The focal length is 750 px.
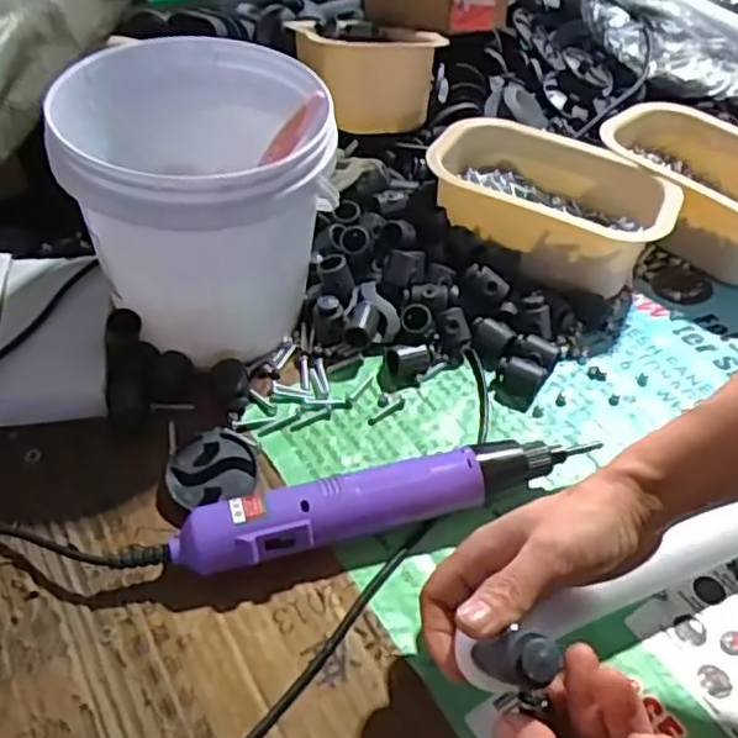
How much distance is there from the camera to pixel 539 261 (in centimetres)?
62.2

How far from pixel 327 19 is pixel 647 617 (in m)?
0.68

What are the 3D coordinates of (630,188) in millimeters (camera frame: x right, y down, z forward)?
(231, -160, 664)

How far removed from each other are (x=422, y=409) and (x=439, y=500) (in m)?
0.10

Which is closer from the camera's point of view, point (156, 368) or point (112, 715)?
point (112, 715)

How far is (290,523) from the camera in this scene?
1.422ft

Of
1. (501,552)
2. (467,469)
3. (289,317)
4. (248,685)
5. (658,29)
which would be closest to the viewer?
(501,552)

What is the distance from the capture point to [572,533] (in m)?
0.34

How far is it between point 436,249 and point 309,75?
174 mm

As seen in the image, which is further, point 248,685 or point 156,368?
point 156,368

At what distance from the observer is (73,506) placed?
0.47m

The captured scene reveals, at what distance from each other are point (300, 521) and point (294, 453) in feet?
0.27

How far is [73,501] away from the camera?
47.7cm

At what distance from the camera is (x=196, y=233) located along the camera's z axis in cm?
43.4

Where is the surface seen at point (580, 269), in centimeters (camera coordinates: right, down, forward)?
(17.3, -8.1, 61.6)

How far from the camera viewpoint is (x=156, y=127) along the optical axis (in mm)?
560

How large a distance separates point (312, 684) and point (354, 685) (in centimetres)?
2.3

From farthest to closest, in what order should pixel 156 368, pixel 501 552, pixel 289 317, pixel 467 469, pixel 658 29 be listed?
pixel 658 29
pixel 289 317
pixel 156 368
pixel 467 469
pixel 501 552

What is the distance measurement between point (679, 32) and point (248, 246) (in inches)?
23.61

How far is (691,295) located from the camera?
657 mm

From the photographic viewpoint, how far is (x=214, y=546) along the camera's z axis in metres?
0.43

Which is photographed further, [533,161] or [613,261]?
[533,161]

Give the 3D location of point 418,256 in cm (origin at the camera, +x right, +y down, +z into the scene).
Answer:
(4.0, -9.0, 60.2)
